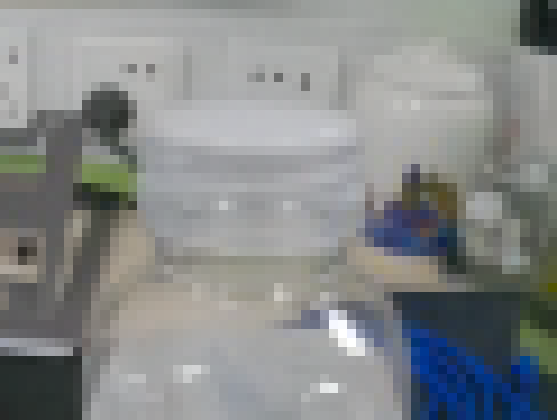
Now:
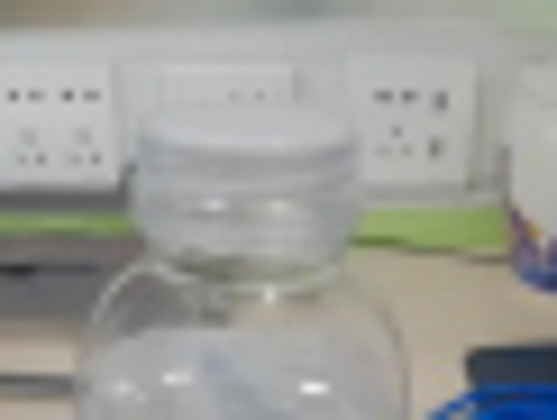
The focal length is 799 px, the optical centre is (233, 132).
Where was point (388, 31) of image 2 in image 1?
[267, 20]
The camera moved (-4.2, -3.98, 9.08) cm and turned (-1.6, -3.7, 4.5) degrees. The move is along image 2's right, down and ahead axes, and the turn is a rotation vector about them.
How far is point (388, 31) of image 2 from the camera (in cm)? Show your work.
Match in image 1: (267, 20)
Lens distortion: small
With the camera's turn undone = (267, 20) rotated by (1.6, 3.7, -4.5) degrees = (309, -8)
Parallax in x = 309 - 388 = -79 px
Pixels from centre = 309 - 233 = 76 px
Depth = (focal length × move right - pixels from centre × move ahead) / parallax = (799 × (-4.2) - 76 × 9.08) / (-79) = (-3355.8 - 690.08) / (-79) = -4045.88 / (-79) = 51.2 cm
